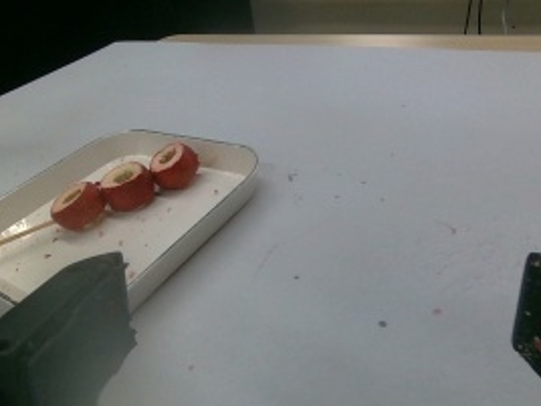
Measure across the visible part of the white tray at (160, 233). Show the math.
Physical size ≈ 15.5 cm
Opposite edges: (1, 294), (239, 145)
Size in the image = sqrt((239 - 1)^2 + (294 - 145)^2) = 281 px
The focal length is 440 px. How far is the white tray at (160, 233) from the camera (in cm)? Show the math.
Distance = focal length * physical size / size in the image = 440 * 15.5 / 281 = 24.3 cm
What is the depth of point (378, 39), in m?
0.510
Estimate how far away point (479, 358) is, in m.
0.153
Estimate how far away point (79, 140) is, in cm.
37.7
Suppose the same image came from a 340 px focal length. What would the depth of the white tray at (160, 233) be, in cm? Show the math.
Distance = focal length * physical size / size in the image = 340 * 15.5 / 281 = 18.8 cm
